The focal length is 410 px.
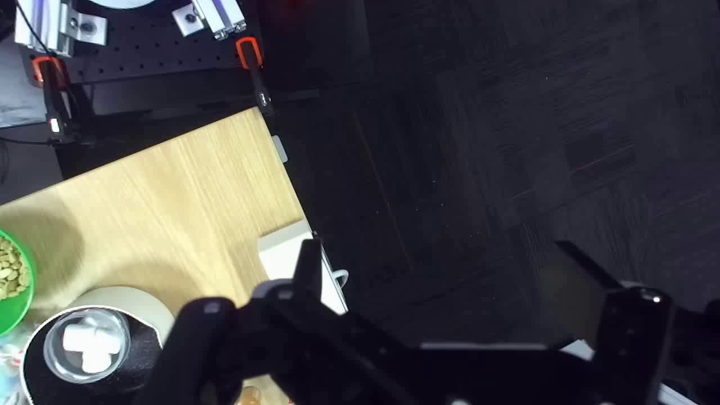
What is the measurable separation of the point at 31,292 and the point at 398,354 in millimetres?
567

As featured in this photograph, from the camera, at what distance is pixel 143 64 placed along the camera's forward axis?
0.54 meters

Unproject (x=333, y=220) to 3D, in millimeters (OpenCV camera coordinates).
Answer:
(-85, 52, 1324)

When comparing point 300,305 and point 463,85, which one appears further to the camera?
point 463,85

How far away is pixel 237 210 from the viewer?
592 millimetres

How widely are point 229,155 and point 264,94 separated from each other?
9.9 cm

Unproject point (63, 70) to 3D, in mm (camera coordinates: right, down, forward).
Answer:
(-378, -171, 525)

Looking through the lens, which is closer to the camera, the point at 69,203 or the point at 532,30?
the point at 69,203

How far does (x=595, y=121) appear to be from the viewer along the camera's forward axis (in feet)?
4.79

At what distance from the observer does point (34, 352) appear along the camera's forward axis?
50.5 centimetres

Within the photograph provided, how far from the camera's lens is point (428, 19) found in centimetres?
131.4

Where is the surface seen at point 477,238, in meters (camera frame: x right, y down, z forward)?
(0.404, 0.118, 1.425)

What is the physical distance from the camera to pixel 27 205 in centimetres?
54.0

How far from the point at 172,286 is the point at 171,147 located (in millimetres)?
197

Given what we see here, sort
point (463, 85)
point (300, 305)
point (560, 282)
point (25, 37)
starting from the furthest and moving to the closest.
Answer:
point (463, 85) > point (25, 37) > point (560, 282) > point (300, 305)

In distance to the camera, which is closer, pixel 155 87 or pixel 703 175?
pixel 155 87

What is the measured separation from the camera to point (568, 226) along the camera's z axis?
1486 millimetres

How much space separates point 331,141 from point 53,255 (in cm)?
85.1

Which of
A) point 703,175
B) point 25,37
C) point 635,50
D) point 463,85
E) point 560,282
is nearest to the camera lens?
point 560,282

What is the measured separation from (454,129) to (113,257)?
1080 millimetres

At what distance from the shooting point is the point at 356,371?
0.274 ft

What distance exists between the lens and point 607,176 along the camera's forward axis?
1494 mm

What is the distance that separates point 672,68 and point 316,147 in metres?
1.32
